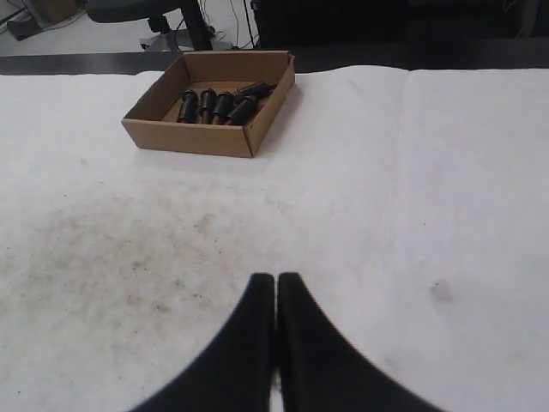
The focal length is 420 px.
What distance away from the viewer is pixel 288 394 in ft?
0.283

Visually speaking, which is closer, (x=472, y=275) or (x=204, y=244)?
(x=472, y=275)

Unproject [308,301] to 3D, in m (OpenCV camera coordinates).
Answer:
(0.008, 0.027, 0.098)

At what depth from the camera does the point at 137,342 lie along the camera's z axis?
31.1 cm

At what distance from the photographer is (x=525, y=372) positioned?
0.820 ft

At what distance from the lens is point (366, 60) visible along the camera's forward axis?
0.538 meters

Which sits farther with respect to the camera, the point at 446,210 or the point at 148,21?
the point at 148,21

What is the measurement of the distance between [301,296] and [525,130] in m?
0.379

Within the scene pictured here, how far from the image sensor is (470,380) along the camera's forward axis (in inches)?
9.93

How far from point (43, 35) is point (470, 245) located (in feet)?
10.809

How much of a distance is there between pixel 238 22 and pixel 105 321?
8.392ft

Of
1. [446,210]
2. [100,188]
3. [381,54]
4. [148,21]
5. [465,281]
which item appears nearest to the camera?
[465,281]

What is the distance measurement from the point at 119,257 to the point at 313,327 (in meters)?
0.321

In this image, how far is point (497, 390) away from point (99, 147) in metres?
0.452

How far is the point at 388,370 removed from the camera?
0.265 m

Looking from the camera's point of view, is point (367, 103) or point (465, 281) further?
point (367, 103)

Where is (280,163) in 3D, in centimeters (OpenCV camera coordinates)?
(0.5, -2.3, 42.3)

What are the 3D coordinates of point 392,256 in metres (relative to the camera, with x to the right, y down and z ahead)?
(0.090, 0.053, 0.323)

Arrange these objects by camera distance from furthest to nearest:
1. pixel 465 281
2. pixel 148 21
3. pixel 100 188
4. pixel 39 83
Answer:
pixel 148 21 → pixel 39 83 → pixel 100 188 → pixel 465 281

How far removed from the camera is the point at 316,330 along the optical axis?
85 mm

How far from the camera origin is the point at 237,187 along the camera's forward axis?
16.09 inches

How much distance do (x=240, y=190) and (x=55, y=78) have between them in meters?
0.433

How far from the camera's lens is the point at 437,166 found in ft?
1.249
